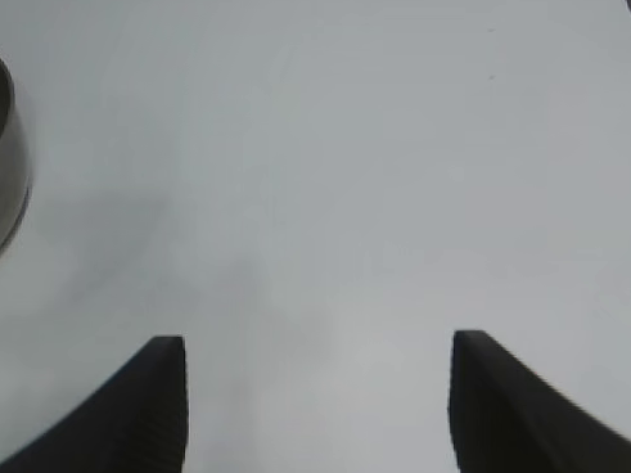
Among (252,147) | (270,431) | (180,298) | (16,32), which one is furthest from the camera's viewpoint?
(16,32)

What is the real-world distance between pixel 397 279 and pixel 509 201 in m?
0.09

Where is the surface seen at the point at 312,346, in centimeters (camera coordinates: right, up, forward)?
(-0.1, -5.8, 34.8)

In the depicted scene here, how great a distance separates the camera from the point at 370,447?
314 mm

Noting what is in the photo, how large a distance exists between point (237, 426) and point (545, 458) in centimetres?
25.9

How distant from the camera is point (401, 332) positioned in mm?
351

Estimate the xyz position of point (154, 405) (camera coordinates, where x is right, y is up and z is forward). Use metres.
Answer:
(-0.024, -0.025, 0.100)

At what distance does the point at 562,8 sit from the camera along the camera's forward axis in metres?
0.52

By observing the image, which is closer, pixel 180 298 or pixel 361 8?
pixel 180 298

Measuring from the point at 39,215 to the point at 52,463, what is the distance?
363mm

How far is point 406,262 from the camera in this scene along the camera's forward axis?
37.9 cm

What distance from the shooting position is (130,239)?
0.40m

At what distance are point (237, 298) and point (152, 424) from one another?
27.0cm

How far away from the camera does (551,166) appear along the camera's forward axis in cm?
42.1

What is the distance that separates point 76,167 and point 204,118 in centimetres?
9.3

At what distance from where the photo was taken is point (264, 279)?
0.38 meters

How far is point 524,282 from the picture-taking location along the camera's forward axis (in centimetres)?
36.9

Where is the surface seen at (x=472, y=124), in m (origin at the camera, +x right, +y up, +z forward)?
(0.106, 0.077, 0.448)

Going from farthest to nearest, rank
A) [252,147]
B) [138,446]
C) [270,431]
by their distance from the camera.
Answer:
[252,147] > [270,431] > [138,446]

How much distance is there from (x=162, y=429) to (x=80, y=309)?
28.4 cm

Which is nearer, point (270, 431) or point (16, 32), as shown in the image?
point (270, 431)

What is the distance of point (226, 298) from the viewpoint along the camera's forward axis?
14.48 inches

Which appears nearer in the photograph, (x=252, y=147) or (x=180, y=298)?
(x=180, y=298)
